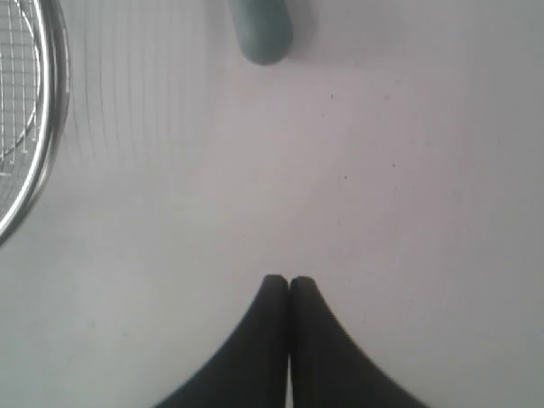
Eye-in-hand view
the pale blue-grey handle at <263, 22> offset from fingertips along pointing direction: 10 centimeters
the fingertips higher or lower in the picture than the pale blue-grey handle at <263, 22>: Lower
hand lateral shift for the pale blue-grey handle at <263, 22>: Left by 1 centimeter
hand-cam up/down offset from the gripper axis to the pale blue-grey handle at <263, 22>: Up by 7 centimeters
